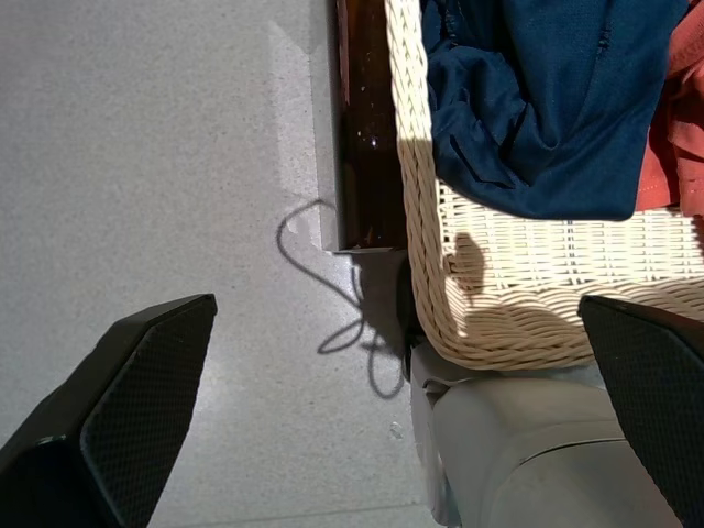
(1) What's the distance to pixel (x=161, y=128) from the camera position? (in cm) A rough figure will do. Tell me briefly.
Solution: Approximately 62 cm.
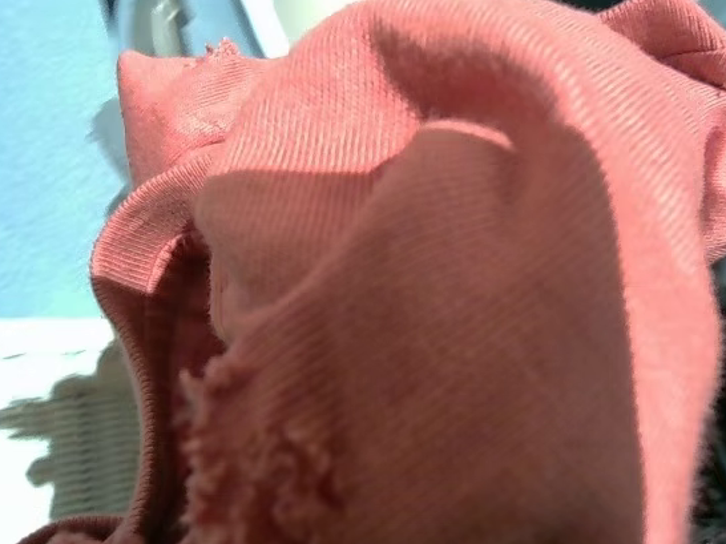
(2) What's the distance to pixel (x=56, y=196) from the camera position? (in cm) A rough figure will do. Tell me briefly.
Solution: Approximately 66 cm.
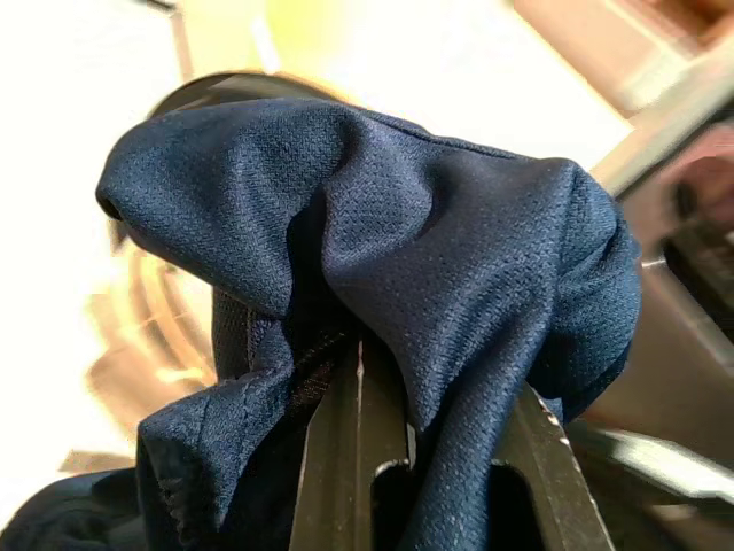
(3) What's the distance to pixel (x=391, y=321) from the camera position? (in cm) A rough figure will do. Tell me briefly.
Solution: Approximately 9 cm.
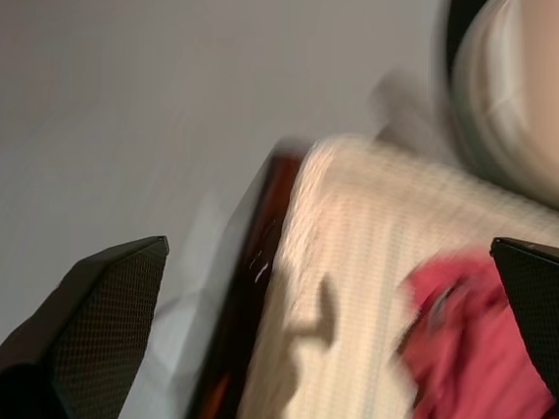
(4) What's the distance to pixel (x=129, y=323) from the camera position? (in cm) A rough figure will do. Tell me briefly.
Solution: Approximately 9 cm.
